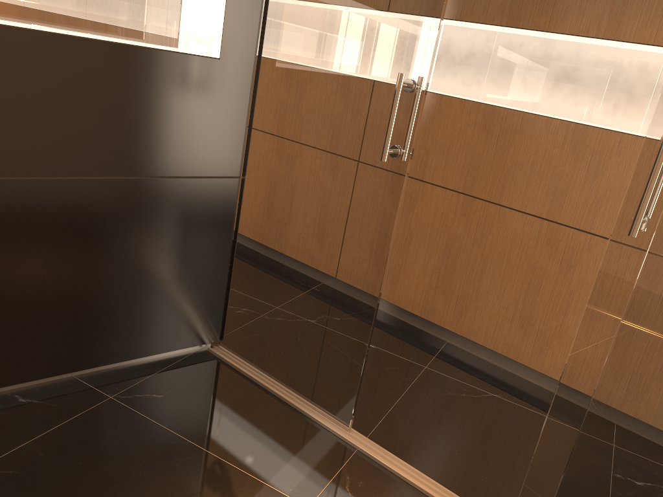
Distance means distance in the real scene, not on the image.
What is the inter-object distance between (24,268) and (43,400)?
0.58 m

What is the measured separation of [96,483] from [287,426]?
2.64ft

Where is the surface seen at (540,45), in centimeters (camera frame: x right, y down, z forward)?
(108, -104, 295)

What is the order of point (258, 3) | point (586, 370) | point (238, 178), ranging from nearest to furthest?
point (586, 370) → point (258, 3) → point (238, 178)

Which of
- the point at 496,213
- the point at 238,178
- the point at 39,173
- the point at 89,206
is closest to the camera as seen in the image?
the point at 39,173

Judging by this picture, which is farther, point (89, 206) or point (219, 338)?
point (219, 338)

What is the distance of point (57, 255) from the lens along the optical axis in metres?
2.28

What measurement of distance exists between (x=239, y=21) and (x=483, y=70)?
1424 mm

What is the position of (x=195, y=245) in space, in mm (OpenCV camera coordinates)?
(-635, -14, 2688)

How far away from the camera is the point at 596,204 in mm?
2892

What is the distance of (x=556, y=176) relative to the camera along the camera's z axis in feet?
9.81

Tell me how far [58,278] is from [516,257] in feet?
7.55

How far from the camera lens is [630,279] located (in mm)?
1729

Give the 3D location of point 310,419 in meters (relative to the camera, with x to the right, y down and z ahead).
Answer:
(-0.09, 0.77, 2.59)

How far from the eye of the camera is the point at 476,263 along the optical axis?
11.0 feet

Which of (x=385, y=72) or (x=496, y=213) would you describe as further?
(x=496, y=213)

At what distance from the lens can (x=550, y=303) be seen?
3108 mm

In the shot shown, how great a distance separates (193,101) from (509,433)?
212cm

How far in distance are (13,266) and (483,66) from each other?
98.5 inches

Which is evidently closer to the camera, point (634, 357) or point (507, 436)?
point (634, 357)

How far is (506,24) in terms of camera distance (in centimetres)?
304

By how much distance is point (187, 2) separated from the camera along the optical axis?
2.26 meters

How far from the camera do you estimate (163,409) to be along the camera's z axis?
2469 mm
